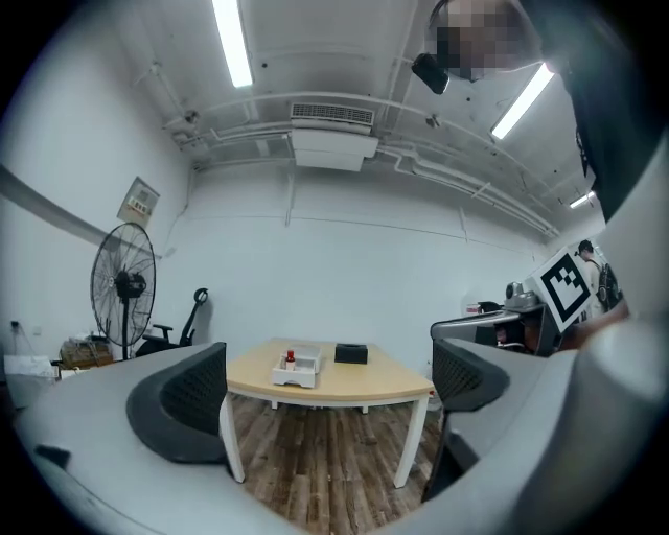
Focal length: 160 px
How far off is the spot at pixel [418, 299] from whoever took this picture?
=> 169.8 centimetres
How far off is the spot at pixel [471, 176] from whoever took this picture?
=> 167.3 centimetres
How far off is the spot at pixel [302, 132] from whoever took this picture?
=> 137.4 centimetres
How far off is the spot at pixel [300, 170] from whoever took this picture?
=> 205.6 centimetres
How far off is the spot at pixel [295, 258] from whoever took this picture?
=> 171.5 centimetres
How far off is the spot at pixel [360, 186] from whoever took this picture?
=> 204.4 centimetres
